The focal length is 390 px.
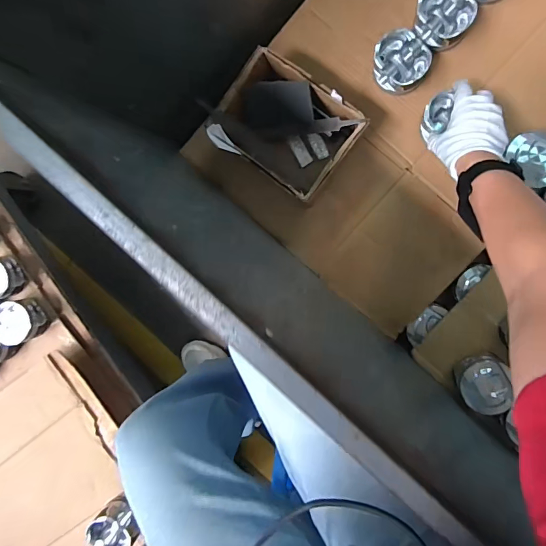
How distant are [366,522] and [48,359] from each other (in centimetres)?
65.9

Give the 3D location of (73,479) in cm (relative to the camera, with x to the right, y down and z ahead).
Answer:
(-38.4, 39.7, 81.9)

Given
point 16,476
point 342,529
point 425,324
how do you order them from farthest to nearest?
1. point 16,476
2. point 425,324
3. point 342,529

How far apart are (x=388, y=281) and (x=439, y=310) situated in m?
0.106

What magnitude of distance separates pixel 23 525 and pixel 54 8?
95.8 centimetres

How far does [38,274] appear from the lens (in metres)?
0.857

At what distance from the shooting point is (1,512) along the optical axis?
871 millimetres

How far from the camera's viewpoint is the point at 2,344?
82.1cm

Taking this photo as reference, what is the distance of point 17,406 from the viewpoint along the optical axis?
819 mm

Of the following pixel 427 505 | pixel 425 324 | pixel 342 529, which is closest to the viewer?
pixel 427 505

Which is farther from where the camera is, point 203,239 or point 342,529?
point 342,529

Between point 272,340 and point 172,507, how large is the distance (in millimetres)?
343

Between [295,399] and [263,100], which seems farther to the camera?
[263,100]

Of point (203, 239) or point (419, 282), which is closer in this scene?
point (203, 239)

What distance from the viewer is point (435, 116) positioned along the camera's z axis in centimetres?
56.0

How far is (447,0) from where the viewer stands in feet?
1.780

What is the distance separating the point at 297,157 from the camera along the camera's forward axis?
63.2cm

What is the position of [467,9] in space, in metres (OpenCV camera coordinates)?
(0.293, -0.396, 0.531)

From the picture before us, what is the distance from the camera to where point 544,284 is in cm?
27.5

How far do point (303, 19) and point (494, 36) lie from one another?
31.4 centimetres

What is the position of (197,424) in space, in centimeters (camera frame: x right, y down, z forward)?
(-10.7, 21.5, 59.1)

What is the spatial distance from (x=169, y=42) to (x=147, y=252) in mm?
329

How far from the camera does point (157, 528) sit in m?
0.504
